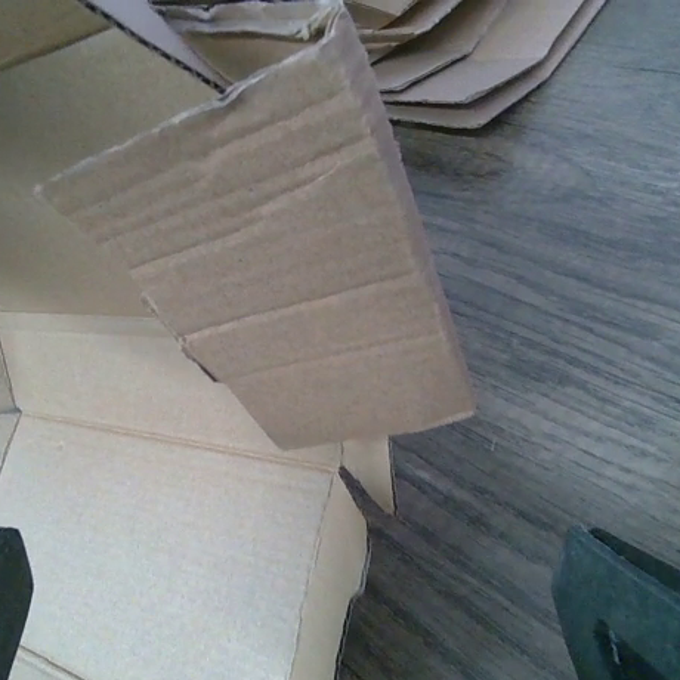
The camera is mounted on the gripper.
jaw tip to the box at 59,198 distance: 7.0 cm
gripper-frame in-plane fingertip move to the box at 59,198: 3.7 cm left / 5.5 cm up
